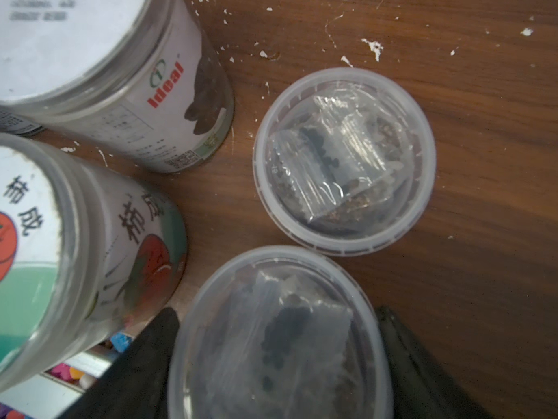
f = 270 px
The Euclidean distance from the gripper fingertips to the white-lidded jar at pixel <35, 250> is 82 millimeters.
